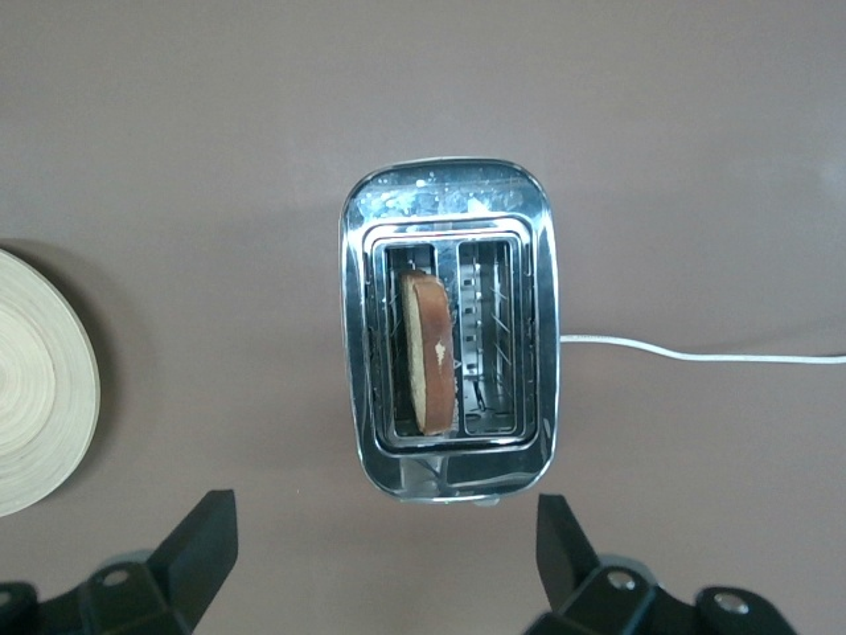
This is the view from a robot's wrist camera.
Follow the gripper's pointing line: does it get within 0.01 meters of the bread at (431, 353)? no
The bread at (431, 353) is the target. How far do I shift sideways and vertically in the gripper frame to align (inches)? 0.6 inches to the right, then 0.9 inches up
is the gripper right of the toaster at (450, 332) no
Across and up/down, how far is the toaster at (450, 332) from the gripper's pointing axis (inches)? 1.1 inches to the right, then 1.3 inches up
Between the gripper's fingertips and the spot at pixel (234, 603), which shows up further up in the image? the gripper's fingertips
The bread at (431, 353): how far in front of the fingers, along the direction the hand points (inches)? approximately 5.9 inches
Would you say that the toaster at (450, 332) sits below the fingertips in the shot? no
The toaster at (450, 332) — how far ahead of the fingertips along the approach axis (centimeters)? approximately 15.4 centimeters
